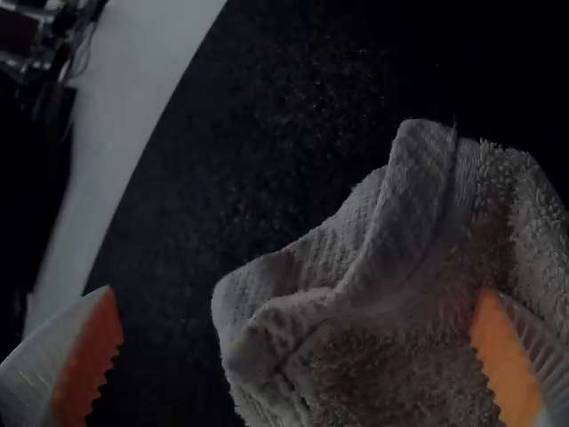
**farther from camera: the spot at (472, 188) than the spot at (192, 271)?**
Nope

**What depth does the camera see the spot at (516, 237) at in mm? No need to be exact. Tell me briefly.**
Close to 113 mm.

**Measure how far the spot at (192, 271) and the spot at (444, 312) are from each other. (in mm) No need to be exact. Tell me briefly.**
They're about 157 mm apart.

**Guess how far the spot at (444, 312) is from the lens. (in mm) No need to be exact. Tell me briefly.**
I'd say 121 mm.

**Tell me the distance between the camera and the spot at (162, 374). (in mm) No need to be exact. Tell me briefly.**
Roughly 256 mm from the viewpoint.

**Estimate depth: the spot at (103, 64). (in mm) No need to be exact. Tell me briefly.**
The depth is 681 mm.

